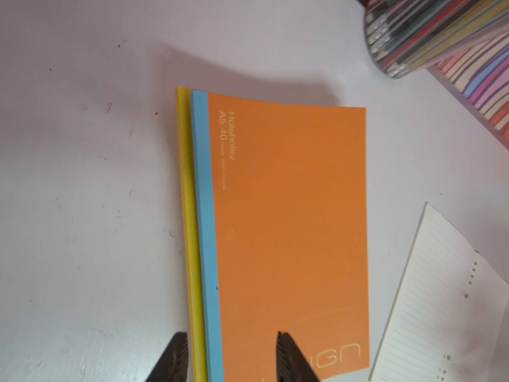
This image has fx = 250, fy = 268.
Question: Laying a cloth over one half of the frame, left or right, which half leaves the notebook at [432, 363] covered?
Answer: right

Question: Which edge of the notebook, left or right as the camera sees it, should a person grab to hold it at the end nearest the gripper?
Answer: left

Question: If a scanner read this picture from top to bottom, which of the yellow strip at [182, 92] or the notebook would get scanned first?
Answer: the yellow strip

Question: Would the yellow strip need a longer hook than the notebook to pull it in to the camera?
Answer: no

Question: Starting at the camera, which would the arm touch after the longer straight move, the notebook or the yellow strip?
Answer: the notebook

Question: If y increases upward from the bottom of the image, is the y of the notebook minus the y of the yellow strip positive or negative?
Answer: negative

